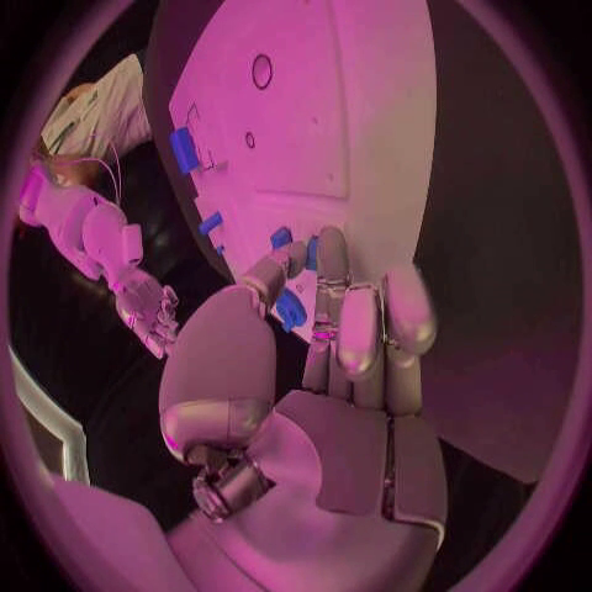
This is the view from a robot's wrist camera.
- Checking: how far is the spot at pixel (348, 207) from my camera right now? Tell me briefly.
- Close to 10.8 cm.
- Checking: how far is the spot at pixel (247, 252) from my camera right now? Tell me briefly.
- Close to 25.2 cm.
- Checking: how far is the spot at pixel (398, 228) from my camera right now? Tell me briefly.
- Close to 9.1 cm.
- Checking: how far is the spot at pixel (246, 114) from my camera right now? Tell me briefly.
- Close to 10.7 cm.
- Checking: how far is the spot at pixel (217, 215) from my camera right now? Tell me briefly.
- Close to 22.6 cm.
